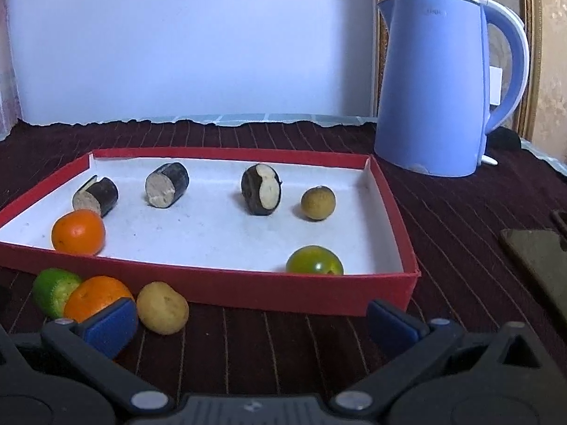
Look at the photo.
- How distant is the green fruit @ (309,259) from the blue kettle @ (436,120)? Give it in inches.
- 11.1 in.
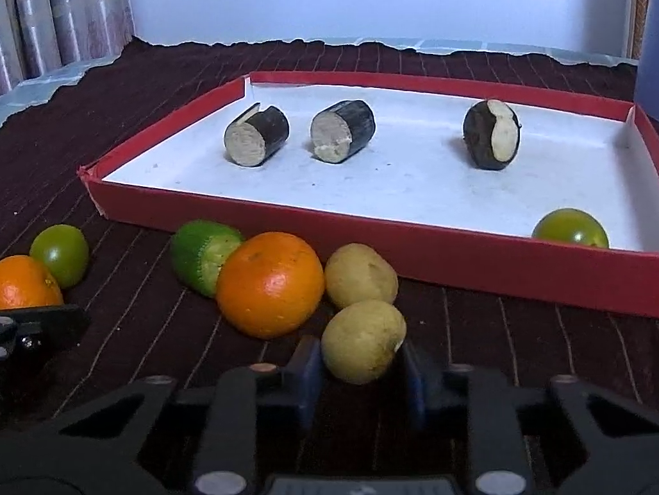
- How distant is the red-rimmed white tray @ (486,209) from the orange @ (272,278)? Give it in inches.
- 5.0 in.
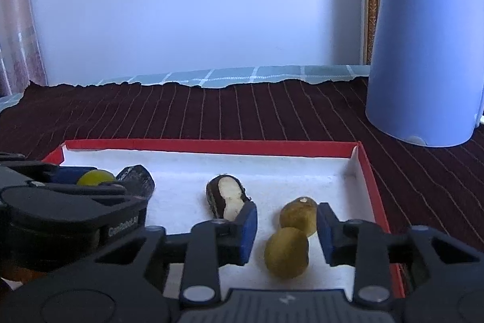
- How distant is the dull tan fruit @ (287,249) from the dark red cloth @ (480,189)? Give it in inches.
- 7.7 in.
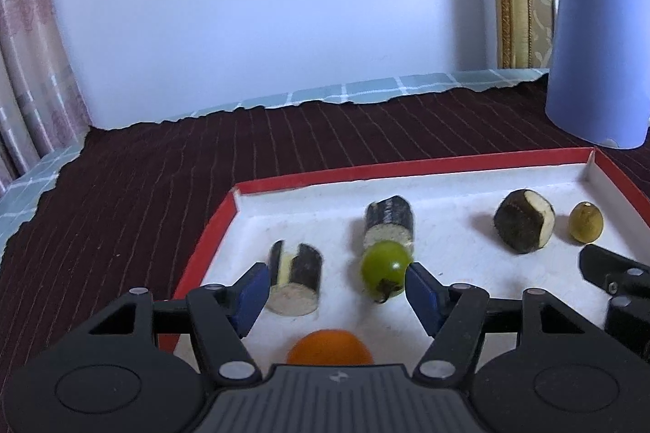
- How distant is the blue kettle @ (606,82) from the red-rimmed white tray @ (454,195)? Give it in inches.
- 9.1 in.
